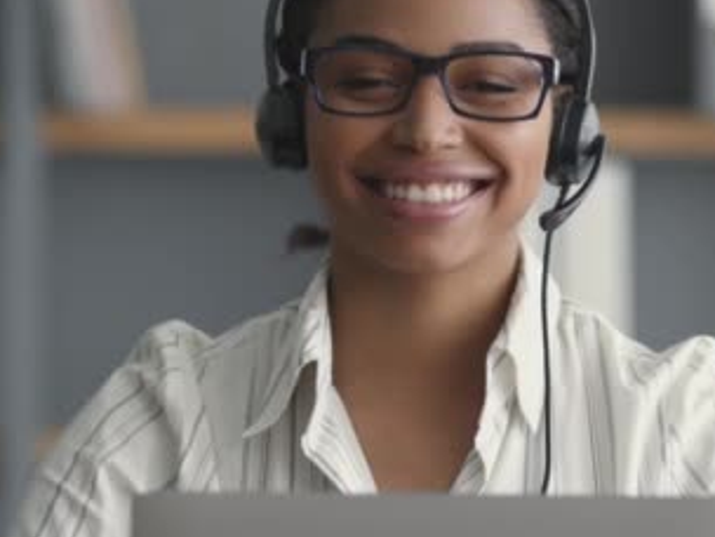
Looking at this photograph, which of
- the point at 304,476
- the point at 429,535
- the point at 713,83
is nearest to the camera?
the point at 429,535

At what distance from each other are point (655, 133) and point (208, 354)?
247 cm

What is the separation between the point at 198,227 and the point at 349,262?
290cm

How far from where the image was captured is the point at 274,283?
18.4 feet

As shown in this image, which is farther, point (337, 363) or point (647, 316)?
point (647, 316)

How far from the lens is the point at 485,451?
2.64m

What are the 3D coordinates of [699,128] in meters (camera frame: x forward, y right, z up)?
(5.18, 0.46, 0.19)

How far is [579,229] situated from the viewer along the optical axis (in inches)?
201

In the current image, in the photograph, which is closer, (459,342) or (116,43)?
(459,342)

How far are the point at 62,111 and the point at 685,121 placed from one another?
0.85m

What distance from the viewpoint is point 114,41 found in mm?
5297

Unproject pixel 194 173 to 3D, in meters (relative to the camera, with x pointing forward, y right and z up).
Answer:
(5.64, -0.24, 0.14)

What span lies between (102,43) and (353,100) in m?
2.66

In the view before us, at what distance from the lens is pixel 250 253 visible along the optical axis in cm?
562

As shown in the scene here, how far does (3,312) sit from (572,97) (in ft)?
8.57

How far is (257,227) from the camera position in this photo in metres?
5.63

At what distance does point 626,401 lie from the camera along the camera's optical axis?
2.66 metres

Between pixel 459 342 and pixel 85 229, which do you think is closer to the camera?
pixel 459 342

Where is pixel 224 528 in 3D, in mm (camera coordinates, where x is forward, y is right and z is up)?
(1820, -62, -122)

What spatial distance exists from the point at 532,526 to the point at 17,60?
352 centimetres

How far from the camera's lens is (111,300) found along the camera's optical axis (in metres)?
5.64

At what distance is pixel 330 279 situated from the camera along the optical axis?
2777 mm

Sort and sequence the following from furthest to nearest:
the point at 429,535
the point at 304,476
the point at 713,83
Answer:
1. the point at 713,83
2. the point at 304,476
3. the point at 429,535
